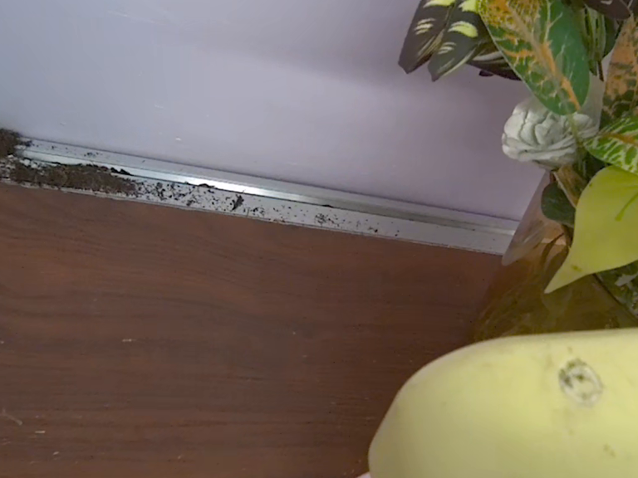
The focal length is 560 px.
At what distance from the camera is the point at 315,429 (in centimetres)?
33.2

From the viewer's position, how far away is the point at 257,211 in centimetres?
43.2

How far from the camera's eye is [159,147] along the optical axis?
438 mm

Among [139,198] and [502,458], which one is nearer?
[502,458]

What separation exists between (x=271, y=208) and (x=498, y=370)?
0.34 m

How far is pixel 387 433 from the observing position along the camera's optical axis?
11.3 cm

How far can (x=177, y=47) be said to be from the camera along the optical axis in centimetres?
37.7

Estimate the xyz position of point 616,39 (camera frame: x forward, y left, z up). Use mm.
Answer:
(198, -112, 70)

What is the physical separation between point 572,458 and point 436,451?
2.6 cm

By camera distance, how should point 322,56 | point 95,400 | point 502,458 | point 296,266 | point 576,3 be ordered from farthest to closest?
point 296,266, point 322,56, point 95,400, point 576,3, point 502,458

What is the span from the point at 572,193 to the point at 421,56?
0.245 feet

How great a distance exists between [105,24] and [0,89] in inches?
3.37

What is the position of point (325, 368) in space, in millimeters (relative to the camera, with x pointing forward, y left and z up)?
(357, -7, -79)

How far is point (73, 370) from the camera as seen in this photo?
34.2cm

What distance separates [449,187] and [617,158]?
27.0 cm

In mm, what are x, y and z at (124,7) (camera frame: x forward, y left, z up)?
(361, 102, 119)

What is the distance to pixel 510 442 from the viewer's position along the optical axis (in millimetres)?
96

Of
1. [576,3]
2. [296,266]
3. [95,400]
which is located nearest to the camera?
[576,3]

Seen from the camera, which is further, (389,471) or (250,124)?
(250,124)

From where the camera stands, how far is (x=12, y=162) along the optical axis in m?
0.43

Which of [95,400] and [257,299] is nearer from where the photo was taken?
[95,400]

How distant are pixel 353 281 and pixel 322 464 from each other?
0.12 metres

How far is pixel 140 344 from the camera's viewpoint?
35.5cm
